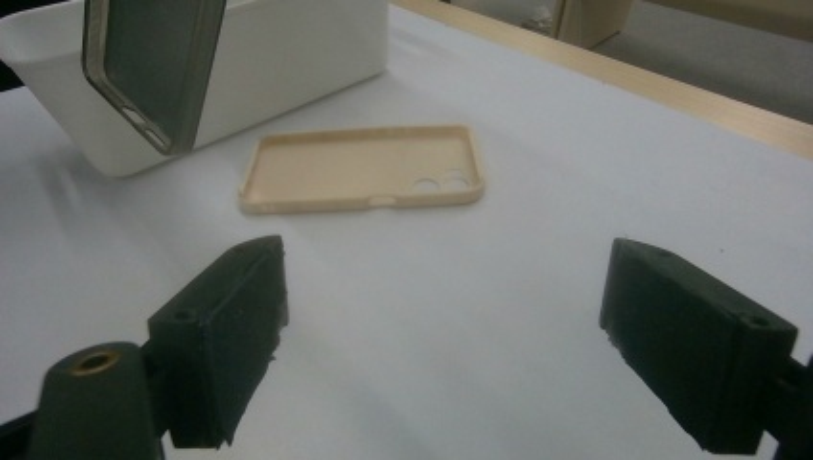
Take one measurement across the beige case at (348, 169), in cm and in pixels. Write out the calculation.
Real size ≈ 16.9 cm
Opposite edges: (246, 175), (480, 163)
Size in the image = √((480 - 246)² + (175 - 163)²) = 234 px
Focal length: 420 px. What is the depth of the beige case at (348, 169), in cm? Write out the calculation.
Depth = focal length · real size / size in the image = 420 · 16.9 / 234 = 30.3 cm
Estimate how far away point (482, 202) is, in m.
0.277
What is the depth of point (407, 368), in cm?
20.2
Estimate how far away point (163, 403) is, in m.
0.065
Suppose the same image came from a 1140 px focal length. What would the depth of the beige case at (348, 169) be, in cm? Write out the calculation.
Depth = focal length · real size / size in the image = 1140 · 16.9 / 234 = 82.3 cm
